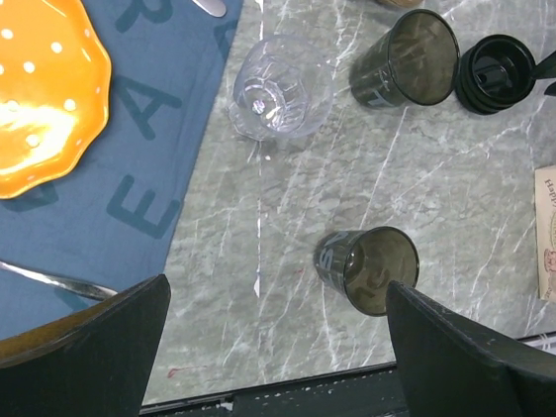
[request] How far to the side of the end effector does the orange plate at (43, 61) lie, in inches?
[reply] 8.0 to the left
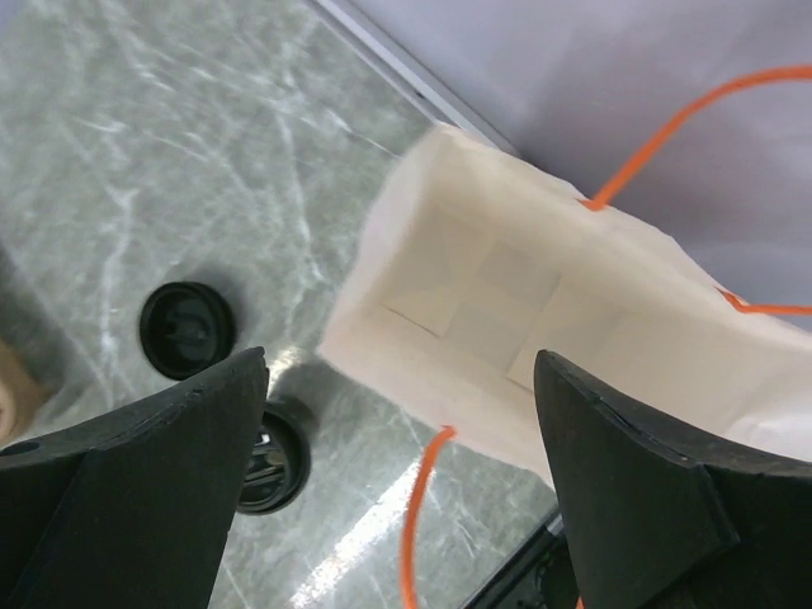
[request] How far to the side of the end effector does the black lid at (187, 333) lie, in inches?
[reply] 8.3 to the left
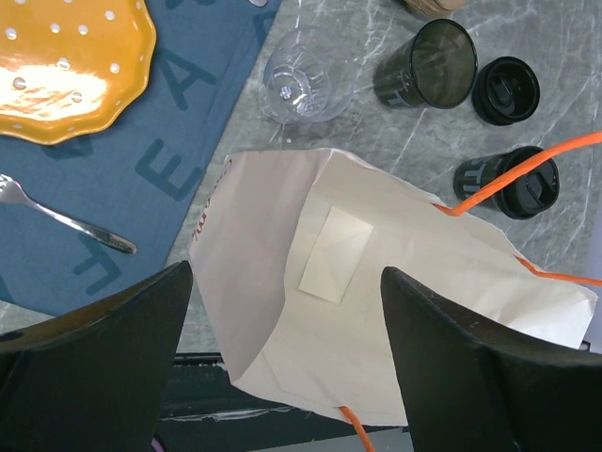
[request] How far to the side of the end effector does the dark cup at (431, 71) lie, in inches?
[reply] 6.3 to the right
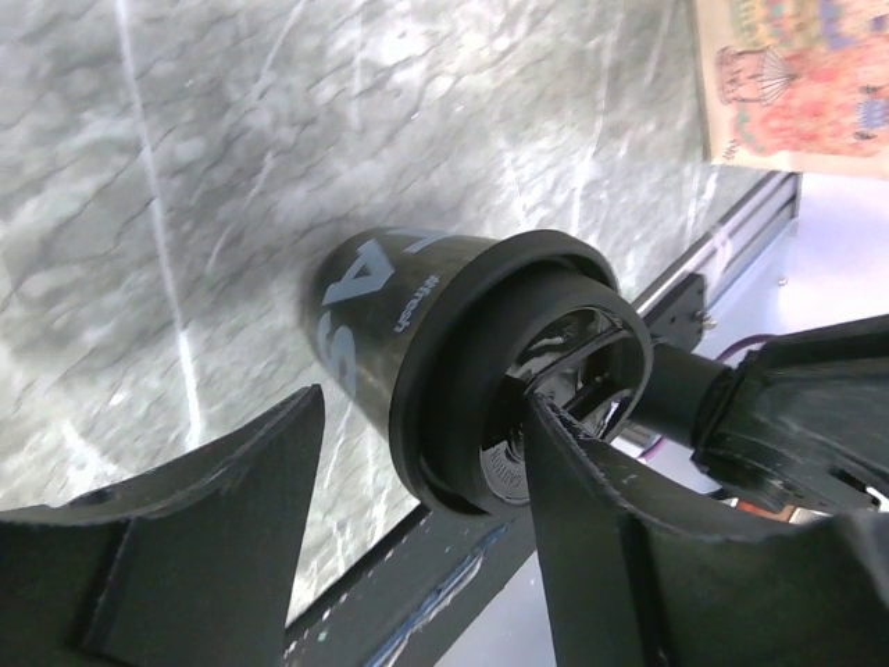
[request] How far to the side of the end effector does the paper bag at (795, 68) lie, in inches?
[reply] 7.9 to the right
